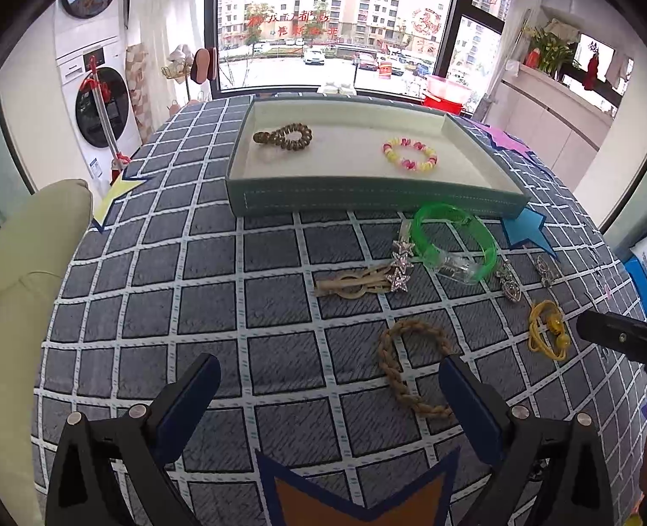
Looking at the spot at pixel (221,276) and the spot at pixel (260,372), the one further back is the spot at pixel (221,276).
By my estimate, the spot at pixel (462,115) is 1736mm from the camera.
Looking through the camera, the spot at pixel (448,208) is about 206mm away.
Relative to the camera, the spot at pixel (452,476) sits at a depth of 91mm.
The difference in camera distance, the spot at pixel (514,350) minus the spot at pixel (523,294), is -32mm.
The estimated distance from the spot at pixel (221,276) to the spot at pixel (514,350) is 206mm.
